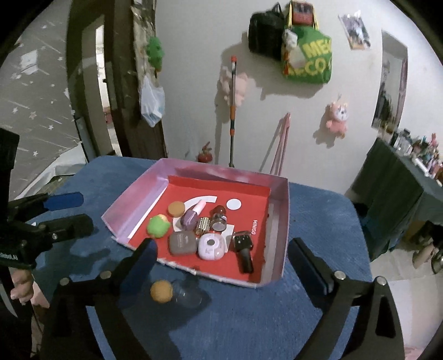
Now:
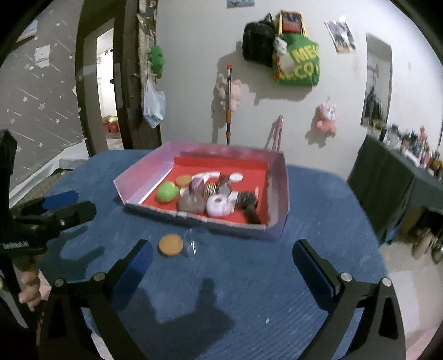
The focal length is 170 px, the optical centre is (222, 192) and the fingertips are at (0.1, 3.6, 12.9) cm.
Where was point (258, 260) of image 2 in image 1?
[247, 311]
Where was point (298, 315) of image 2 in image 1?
out of view
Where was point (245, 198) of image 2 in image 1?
[240, 241]
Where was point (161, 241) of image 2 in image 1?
[152, 287]
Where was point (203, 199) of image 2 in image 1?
[195, 236]
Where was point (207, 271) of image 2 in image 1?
[196, 320]
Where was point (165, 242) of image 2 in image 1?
[156, 290]
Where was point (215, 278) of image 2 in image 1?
[204, 327]
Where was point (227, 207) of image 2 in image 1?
[220, 250]
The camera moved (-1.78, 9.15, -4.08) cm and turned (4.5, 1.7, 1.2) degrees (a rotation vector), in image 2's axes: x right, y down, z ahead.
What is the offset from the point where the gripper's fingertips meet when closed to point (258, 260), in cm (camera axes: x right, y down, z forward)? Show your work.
Match in image 1: (247, 311)
Lens distortion: too large to triangulate
Estimated depth ≈ 23.3 cm
Right of the camera ≈ 5.3 cm
Down from the camera ≈ 10.1 cm
From the fingertips = (right, down, depth) − fingertips = (5.3, 10.1, 23.3) − (0.1, 3.6, 12.9) = (5.2, 6.5, 10.4) cm
Would the fingertips close on that exact spot? no
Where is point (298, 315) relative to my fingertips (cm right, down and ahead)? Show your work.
Match in image 1: out of view, so can't triangulate
Estimated depth ≈ 15.6 cm
Right of the camera ≈ 9.6 cm
Down from the camera ≈ 15.6 cm
From the fingertips = (right, down, depth) − fingertips = (9.6, 15.6, 15.6) − (0.1, 3.6, 12.9) = (9.5, 12.0, 2.7) cm
Would the fingertips close on that exact spot? no
